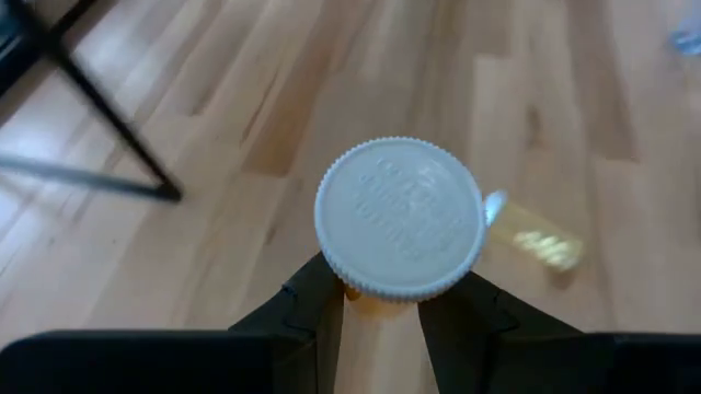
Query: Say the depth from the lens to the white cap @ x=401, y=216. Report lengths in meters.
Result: 0.066
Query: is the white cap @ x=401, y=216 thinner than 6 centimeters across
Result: yes
